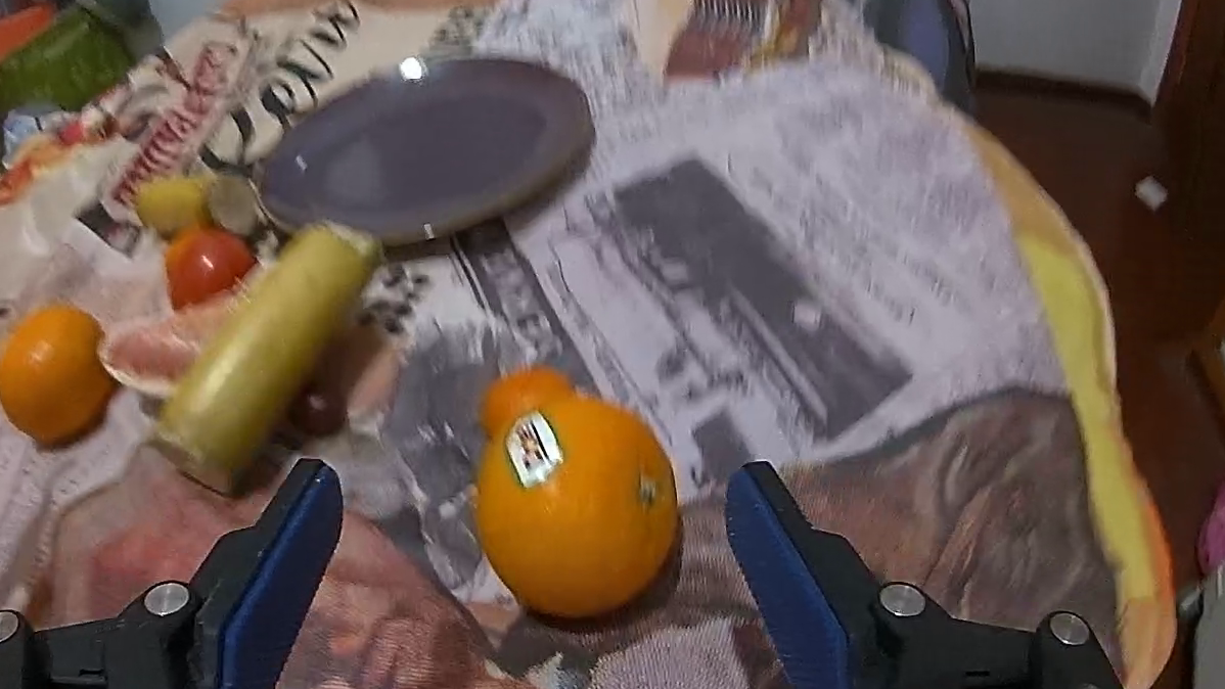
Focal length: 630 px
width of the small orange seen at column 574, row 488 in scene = 5.7 centimetres.
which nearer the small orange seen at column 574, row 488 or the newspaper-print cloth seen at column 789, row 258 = The small orange.
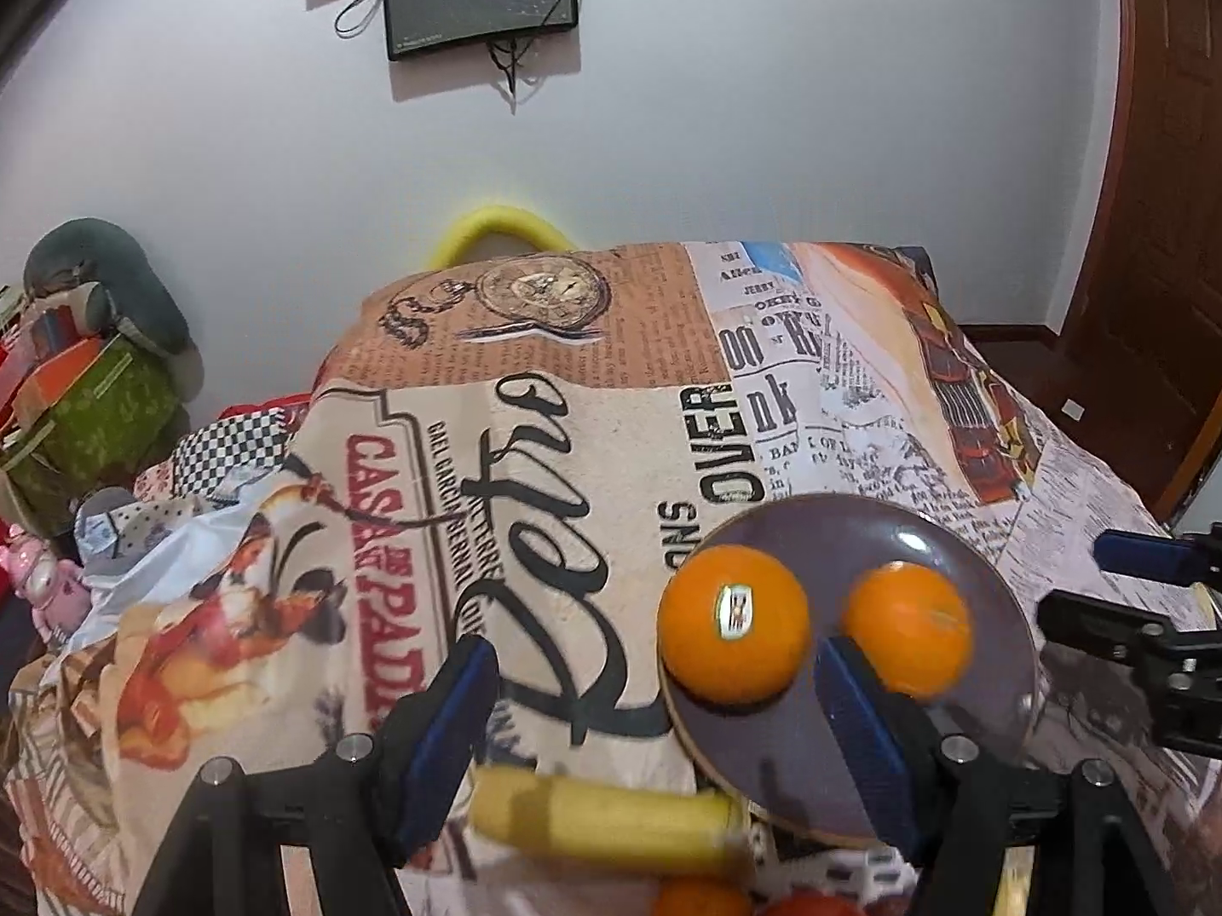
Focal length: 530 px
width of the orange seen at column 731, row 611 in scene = 6.2 centimetres.
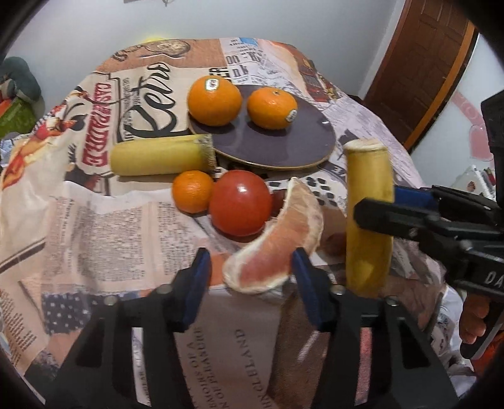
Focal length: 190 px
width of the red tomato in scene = 4.4 centimetres.
